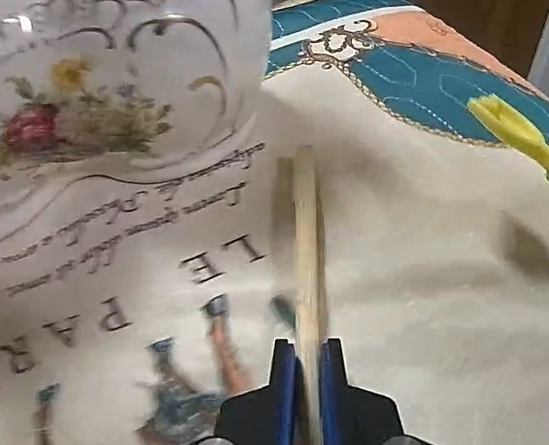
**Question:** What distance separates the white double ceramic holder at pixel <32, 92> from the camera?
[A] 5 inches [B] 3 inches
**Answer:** A

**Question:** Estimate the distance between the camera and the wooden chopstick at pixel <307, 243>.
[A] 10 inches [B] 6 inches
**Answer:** B

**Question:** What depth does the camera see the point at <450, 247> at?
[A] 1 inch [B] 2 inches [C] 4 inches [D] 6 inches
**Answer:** D

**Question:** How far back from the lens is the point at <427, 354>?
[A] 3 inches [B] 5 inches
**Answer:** B

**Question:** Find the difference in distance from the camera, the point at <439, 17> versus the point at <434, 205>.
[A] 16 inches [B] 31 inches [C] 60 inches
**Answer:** A

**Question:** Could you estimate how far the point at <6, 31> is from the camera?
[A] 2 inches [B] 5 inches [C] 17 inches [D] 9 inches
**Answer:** B

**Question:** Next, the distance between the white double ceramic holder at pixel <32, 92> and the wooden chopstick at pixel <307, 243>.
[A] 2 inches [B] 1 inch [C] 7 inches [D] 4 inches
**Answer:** D

